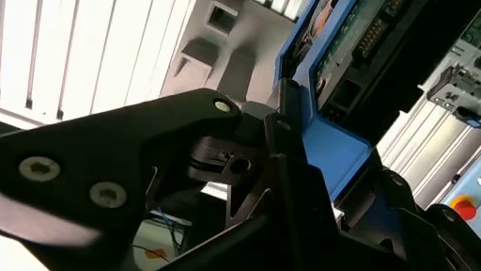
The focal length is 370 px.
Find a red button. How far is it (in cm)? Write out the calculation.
Position in the image: (465, 208)
Opposite edges: (458, 201), (474, 217)
Size in pixels = sqrt((474 - 458)^2 + (217 - 201)^2) = 23 px
Physical size: about 3.0 cm
Depth = focal length * physical size / size in pixels = 370 * 3.0 / 23 = 48.3 cm
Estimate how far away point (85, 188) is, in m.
0.07
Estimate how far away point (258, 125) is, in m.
0.12
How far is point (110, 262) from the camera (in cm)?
6.8
